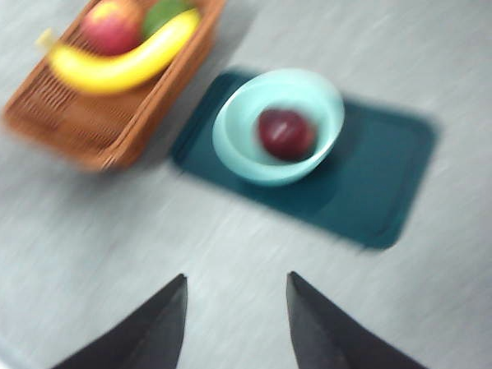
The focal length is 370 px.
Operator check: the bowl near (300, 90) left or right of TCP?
Right, judging by the image.

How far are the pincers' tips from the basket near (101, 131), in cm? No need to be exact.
41 cm in a straight line.

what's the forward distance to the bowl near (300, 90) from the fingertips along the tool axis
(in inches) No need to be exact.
Close to 11 in.

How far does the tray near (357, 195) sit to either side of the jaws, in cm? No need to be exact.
Roughly 12 cm right for the tray near (357, 195).

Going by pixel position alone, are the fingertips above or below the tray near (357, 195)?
In the frame, the fingertips are below the tray near (357, 195).

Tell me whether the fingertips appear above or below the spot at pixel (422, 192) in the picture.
In the picture, the fingertips are below the spot at pixel (422, 192).

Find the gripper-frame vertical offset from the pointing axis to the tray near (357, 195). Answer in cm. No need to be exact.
It's 6 cm down.

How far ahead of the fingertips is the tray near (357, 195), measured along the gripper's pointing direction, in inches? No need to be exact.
10 in ahead.

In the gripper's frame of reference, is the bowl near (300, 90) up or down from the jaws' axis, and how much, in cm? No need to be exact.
It's 4 cm up in the gripper's frame.

